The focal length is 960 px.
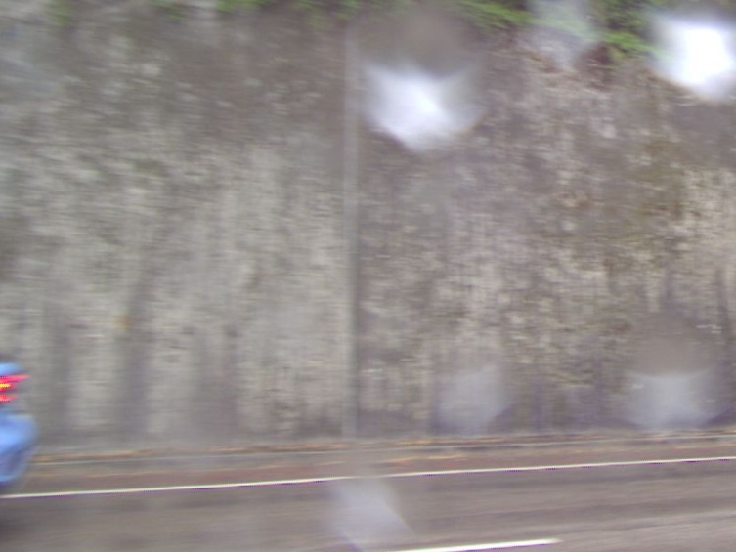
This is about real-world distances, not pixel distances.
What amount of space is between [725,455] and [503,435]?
259 cm

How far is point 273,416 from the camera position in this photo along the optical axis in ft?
35.2

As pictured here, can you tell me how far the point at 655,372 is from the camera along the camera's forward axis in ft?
39.4

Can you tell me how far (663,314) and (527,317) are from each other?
1.98m

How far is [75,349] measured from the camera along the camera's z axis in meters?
10.4

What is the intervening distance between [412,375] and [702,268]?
4.41 metres

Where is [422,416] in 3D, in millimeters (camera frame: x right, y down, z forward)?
(644, 1562, 11163)

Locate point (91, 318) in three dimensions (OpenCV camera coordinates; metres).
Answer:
(-2.72, 0.44, 10.51)

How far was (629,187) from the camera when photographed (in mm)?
12596

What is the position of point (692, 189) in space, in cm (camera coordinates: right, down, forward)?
(447, -118, 1285)

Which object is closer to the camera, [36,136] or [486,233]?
[36,136]

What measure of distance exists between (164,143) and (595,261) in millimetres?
5279

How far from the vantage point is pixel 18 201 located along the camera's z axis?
34.9ft

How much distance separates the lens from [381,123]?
1183 cm

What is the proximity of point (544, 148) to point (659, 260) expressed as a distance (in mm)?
2100

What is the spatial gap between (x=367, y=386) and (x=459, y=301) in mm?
1503

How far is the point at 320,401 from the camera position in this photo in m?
10.9

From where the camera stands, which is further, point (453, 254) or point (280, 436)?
point (453, 254)

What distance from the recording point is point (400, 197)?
11.7m

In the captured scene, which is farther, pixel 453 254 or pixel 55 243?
pixel 453 254

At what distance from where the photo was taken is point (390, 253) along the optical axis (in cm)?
1144
